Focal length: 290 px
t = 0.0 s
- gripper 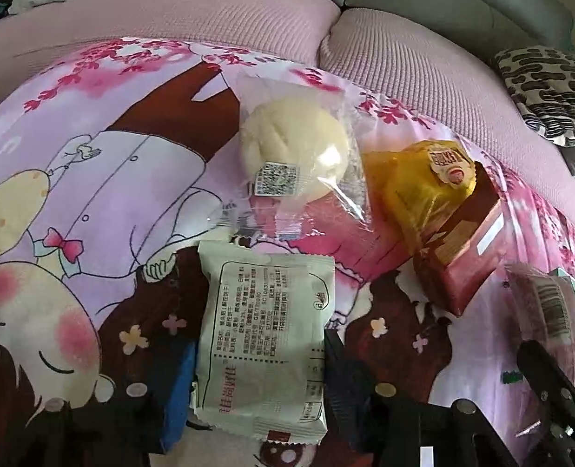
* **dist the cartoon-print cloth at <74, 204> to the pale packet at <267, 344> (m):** 0.12
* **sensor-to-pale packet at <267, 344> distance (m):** 0.10
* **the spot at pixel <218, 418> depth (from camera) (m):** 0.09
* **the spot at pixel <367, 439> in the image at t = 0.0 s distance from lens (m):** 0.06
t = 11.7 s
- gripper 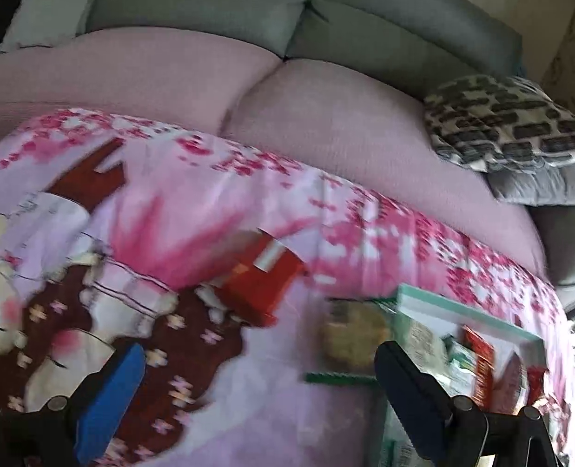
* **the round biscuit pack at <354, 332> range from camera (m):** 0.20
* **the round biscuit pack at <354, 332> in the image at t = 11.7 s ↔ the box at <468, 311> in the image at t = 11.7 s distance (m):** 0.15
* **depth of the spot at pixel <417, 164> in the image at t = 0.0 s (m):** 0.15
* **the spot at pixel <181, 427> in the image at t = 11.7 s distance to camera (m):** 0.15
